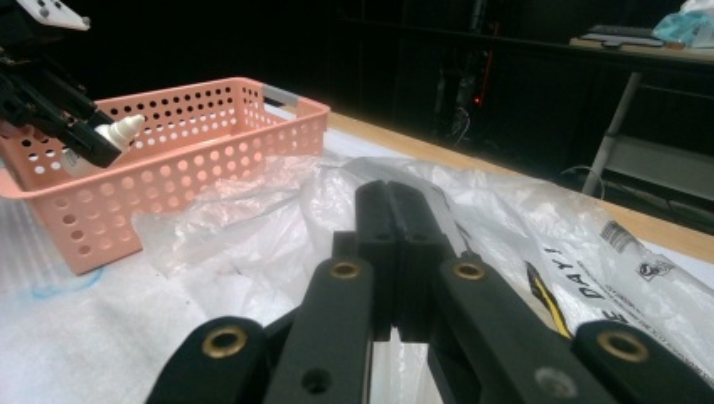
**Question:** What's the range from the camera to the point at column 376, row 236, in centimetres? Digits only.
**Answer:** 8.2

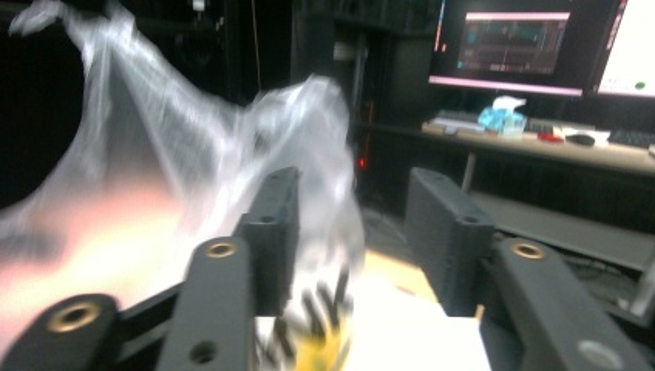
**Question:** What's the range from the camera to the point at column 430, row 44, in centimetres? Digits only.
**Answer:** 174.9

